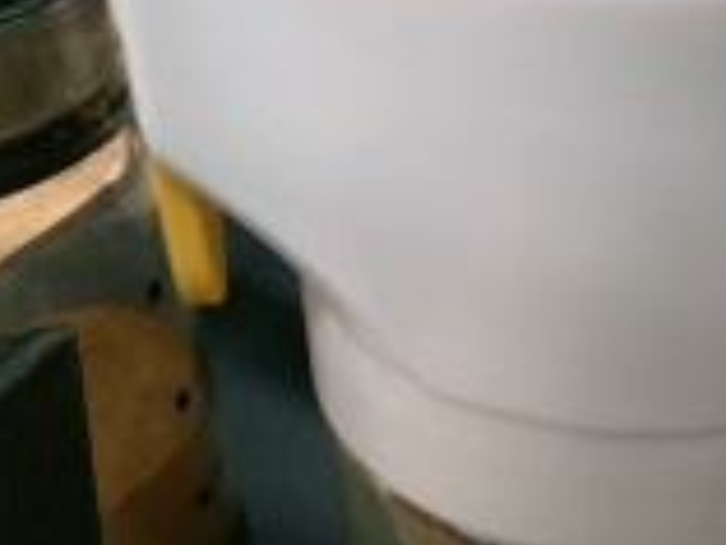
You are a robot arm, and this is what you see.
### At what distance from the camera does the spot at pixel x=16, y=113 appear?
0.134 m.

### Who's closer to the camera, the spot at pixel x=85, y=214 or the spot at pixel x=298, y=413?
The spot at pixel x=85, y=214.

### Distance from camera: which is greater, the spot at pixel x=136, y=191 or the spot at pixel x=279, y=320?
The spot at pixel x=279, y=320.

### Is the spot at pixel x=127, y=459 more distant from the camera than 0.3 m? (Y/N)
N.

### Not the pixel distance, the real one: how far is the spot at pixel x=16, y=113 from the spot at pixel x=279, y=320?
0.133 m.

